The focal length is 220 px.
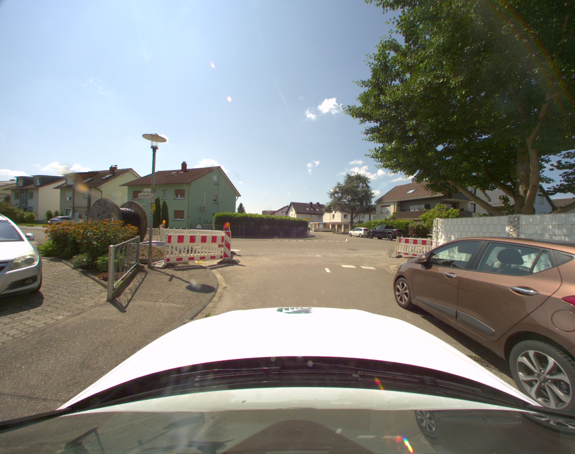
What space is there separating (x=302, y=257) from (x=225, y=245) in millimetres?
3409

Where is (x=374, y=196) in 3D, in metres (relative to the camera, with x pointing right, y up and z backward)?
(17.89, 6.12, -46.37)

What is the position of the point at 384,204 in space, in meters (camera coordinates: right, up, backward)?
(18.19, 4.13, -42.11)

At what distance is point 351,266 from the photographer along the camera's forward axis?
8.18 metres

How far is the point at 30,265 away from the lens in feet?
11.6

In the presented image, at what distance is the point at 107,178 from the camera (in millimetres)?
35268

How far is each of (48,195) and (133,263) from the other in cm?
5284

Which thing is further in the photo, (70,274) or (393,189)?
(393,189)

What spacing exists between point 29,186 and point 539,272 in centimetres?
6457

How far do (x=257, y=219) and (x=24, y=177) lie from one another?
52.4 meters

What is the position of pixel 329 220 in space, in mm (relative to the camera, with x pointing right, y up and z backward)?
(12452, 1767, -71217)

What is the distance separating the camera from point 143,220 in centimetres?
1117

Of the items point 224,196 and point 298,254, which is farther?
point 224,196

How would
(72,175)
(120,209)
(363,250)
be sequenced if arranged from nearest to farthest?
(120,209) → (363,250) → (72,175)

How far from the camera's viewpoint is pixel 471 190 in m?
6.74

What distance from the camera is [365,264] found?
908 centimetres

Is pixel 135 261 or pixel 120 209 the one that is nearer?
pixel 135 261

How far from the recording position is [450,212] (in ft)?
87.3

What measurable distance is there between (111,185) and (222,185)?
19.2 meters

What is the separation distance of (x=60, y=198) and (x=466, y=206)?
2867 inches

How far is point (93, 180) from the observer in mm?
36107

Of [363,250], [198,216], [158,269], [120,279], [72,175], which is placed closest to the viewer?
[120,279]

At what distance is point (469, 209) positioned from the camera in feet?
110
